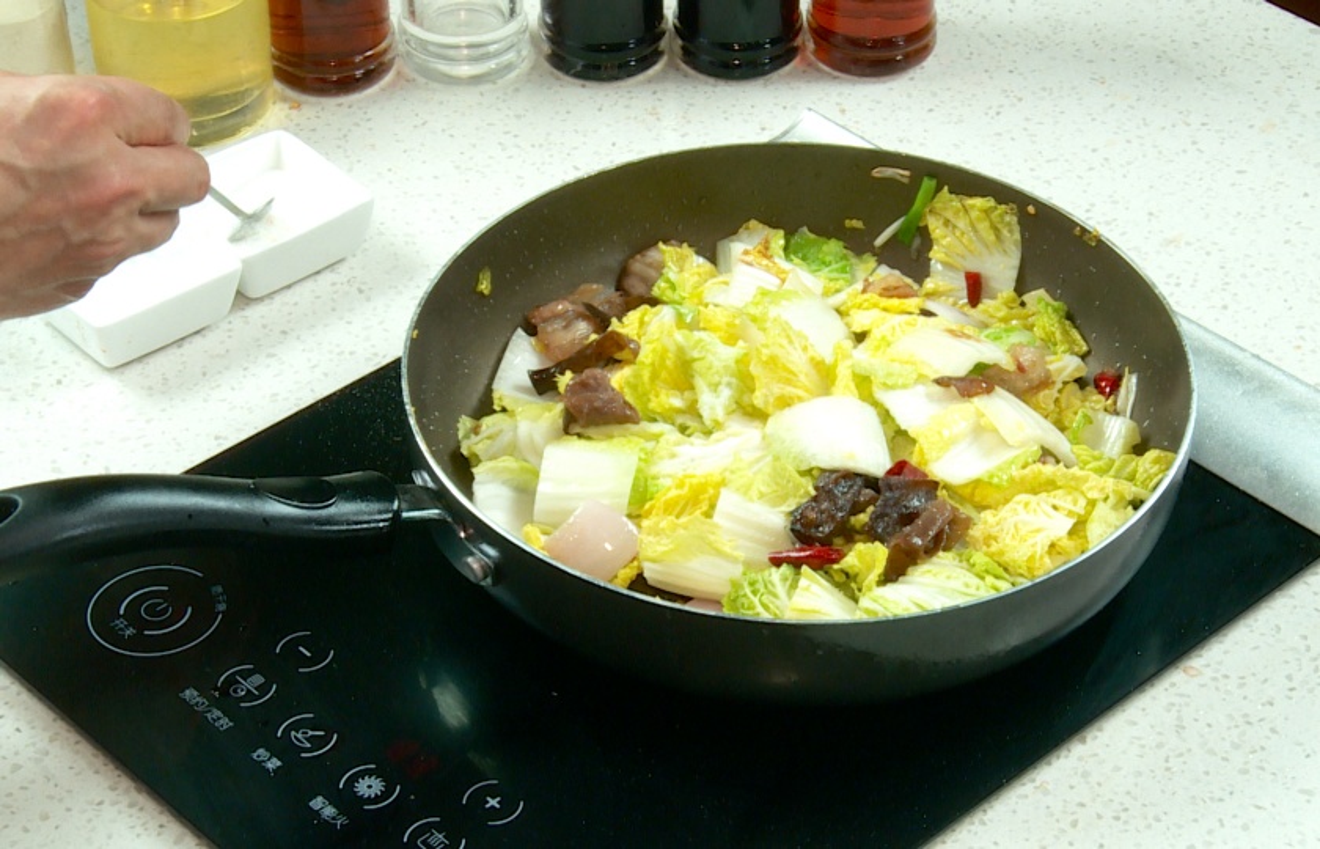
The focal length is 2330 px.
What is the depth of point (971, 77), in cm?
104.6
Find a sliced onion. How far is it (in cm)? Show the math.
Pixel: (594, 541)
Edge pixels: (546, 543), (635, 540)
Apparent size = sqrt((635 - 546)^2 + (543 - 540)^2) = 89 px
True size ≈ 2.9 cm
Distance = focal length * true size / apparent size = 2330 * 2.9 / 89 = 75.9 cm
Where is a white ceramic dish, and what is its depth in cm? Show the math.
Pixel: (220, 263)
Edge pixels: (79, 345), (346, 175)
Apparent size = sqrt((346 - 79)^2 + (345 - 175)^2) = 317 px
True size ≈ 12.1 cm
Distance = focal length * true size / apparent size = 2330 * 12.1 / 317 = 88.9 cm
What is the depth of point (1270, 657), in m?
0.75
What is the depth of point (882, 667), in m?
0.69
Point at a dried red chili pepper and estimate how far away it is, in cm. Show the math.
Pixel: (806, 557)
Edge pixels: (766, 557), (843, 555)
Apparent size = sqrt((843 - 766)^2 + (557 - 555)^2) = 77 px
True size ≈ 2.5 cm
Distance = focal length * true size / apparent size = 2330 * 2.5 / 77 = 75.6 cm
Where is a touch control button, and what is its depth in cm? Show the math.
Pixel: (154, 610)
Edge pixels: (87, 621), (227, 601)
Apparent size = sqrt((227 - 87)^2 + (621 - 601)^2) = 141 px
True size ≈ 4.6 cm
Distance = focal length * true size / apparent size = 2330 * 4.6 / 141 = 76.0 cm
